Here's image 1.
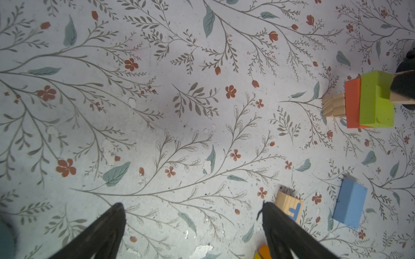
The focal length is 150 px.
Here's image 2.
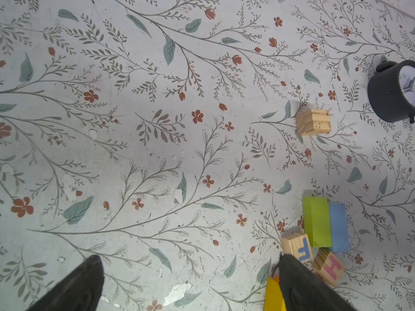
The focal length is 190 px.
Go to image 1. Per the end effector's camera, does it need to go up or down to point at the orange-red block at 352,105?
up
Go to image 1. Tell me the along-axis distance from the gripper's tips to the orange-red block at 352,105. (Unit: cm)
11.9 centimetres
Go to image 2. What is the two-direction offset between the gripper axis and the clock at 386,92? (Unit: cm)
31.7 centimetres right / 4.1 centimetres up
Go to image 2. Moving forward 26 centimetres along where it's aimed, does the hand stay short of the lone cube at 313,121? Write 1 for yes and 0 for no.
0
